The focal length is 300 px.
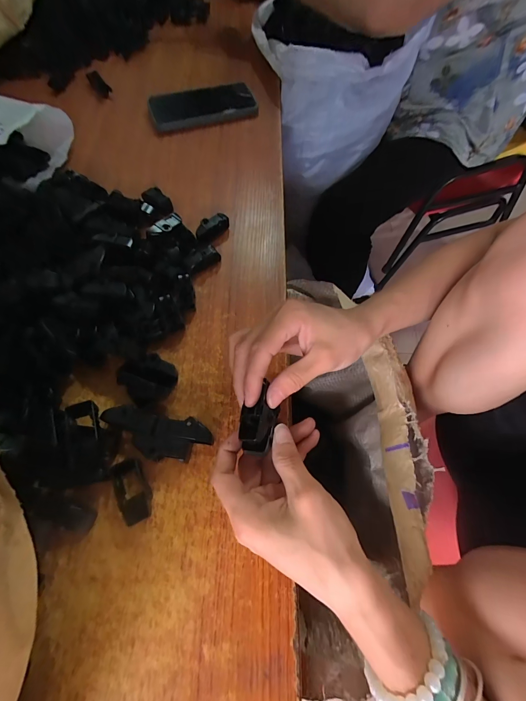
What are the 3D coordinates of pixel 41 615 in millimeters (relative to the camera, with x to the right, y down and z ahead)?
(-163, 196, 217)

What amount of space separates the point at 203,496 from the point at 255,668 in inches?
4.66

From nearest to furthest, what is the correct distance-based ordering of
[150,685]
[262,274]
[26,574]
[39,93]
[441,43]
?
[26,574] → [150,685] → [262,274] → [39,93] → [441,43]

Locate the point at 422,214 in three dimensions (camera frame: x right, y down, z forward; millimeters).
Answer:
(432, -369, 840)

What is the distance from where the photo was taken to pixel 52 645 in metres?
0.21

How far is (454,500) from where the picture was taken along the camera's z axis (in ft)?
1.39

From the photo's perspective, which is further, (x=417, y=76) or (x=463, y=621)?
(x=417, y=76)

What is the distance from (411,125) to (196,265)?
23.73 inches

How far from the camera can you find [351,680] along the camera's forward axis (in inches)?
9.08

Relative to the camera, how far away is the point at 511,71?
1.910 ft

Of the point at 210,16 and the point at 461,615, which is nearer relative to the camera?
the point at 461,615

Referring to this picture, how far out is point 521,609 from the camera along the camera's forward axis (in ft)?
0.58

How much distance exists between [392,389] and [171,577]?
0.25 meters

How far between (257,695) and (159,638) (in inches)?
3.01

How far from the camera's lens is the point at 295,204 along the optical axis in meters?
0.60

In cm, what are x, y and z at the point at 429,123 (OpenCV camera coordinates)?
(33.4, -45.7, 62.7)

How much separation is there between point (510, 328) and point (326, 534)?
0.17 metres

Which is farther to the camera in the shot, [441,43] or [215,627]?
[441,43]

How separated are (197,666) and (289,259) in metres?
0.66

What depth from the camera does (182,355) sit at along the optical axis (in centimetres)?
31.2

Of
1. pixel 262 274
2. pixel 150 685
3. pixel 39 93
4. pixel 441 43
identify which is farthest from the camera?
pixel 441 43

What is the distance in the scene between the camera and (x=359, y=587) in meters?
0.17

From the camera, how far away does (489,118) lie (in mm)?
615
